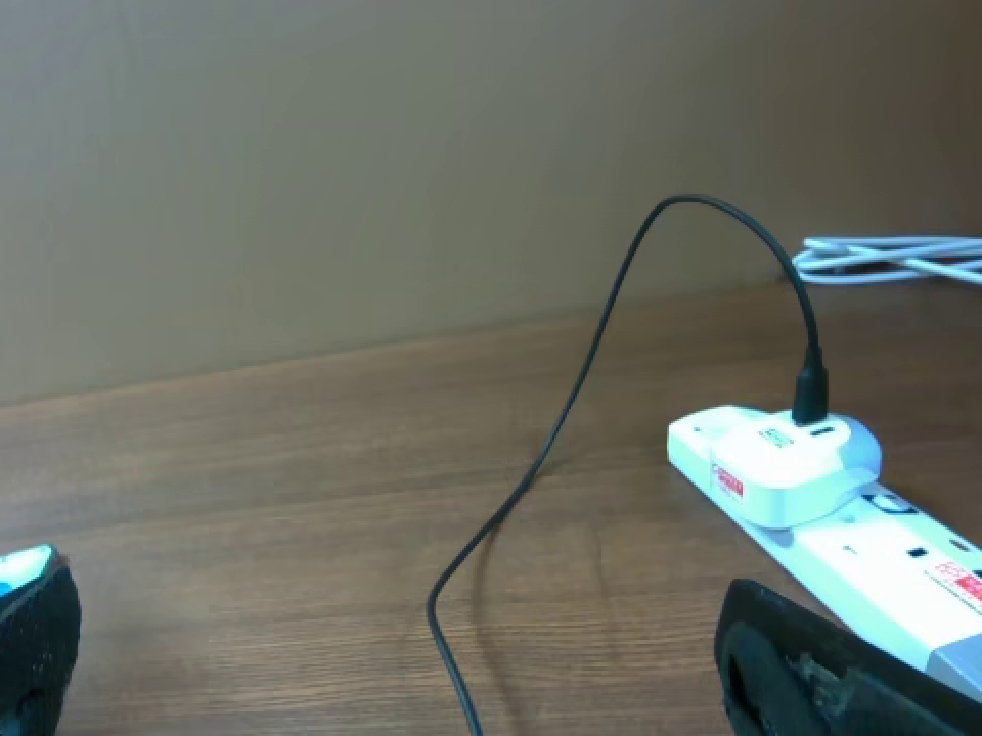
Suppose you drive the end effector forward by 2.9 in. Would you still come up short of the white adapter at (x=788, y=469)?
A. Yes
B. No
A

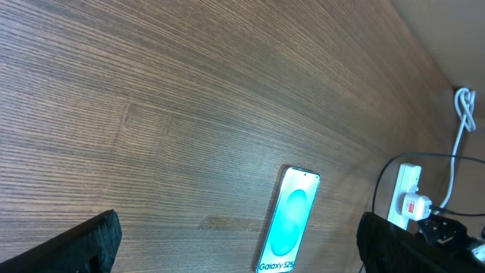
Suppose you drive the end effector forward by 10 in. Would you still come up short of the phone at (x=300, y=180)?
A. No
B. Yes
A

